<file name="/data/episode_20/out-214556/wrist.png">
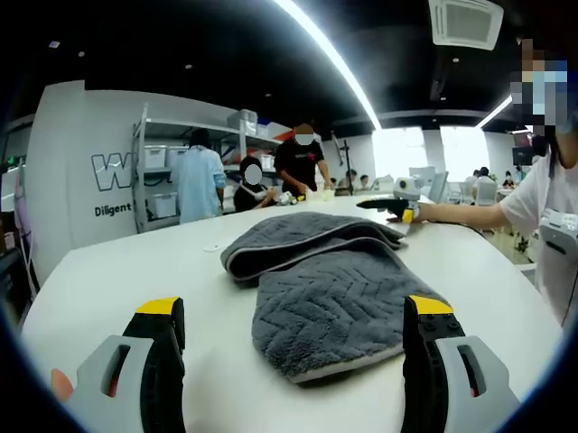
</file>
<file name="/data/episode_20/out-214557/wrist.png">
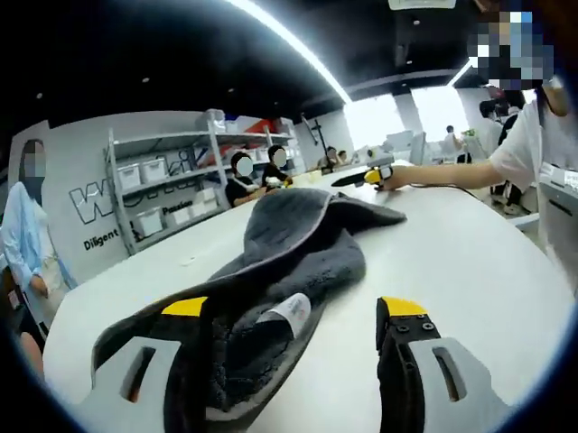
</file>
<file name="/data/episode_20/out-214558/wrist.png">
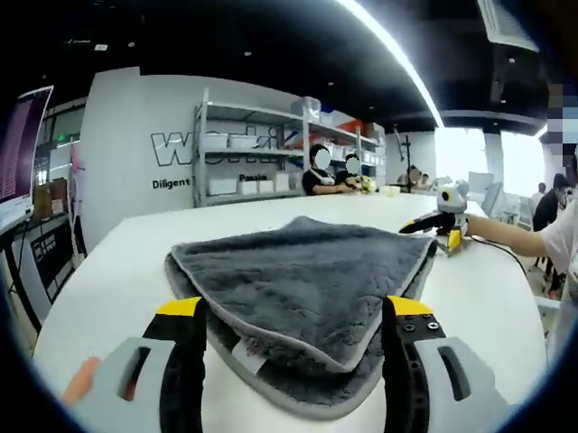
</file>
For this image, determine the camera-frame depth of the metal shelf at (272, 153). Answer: 2.52 meters
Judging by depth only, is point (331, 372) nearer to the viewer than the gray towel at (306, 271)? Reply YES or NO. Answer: YES
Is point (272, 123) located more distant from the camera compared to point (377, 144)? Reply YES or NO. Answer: NO
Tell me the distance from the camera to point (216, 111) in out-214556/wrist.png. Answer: 2.87 meters
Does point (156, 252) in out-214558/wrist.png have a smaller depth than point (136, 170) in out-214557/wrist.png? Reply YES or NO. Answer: YES
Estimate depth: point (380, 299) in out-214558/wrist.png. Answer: 0.15 meters
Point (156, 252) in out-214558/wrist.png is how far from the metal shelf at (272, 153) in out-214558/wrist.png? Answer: 2.40 meters
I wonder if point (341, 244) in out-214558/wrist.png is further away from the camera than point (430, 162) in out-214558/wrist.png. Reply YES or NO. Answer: NO
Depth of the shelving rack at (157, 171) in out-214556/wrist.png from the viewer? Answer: 1.62 meters
